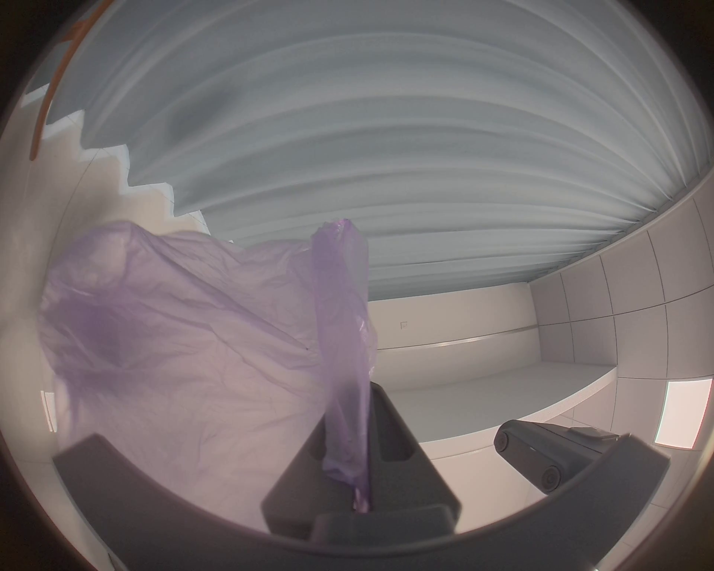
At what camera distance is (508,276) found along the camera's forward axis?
67.78 inches

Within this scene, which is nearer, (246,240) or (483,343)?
(246,240)

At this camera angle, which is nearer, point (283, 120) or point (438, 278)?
point (283, 120)

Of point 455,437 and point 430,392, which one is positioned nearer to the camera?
point 455,437

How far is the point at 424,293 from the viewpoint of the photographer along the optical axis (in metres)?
2.151

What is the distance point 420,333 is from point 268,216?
6.624ft

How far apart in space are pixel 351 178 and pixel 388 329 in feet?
6.183

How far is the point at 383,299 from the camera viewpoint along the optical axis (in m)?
2.246

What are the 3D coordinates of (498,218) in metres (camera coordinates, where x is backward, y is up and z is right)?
(-0.721, 0.304, 0.643)

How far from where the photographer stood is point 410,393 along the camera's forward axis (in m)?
1.951

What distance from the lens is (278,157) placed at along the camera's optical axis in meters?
0.436

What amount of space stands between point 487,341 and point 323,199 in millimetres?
2409

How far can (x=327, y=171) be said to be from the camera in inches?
17.83

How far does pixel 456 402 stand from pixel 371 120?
199.5 centimetres

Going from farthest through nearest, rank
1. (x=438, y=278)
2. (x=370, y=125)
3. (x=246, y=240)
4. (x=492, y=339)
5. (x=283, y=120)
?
(x=492, y=339), (x=438, y=278), (x=246, y=240), (x=370, y=125), (x=283, y=120)

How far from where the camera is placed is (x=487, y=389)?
153.2 centimetres

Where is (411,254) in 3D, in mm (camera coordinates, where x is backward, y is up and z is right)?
(-1041, 176, 300)

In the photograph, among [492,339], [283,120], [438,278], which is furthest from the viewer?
[492,339]

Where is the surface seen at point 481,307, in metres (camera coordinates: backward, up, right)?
(-2.077, -0.267, 1.514)

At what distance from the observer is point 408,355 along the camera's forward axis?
2135 mm

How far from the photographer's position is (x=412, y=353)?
2133 millimetres

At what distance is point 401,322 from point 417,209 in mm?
1732

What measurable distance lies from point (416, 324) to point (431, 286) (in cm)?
52.9
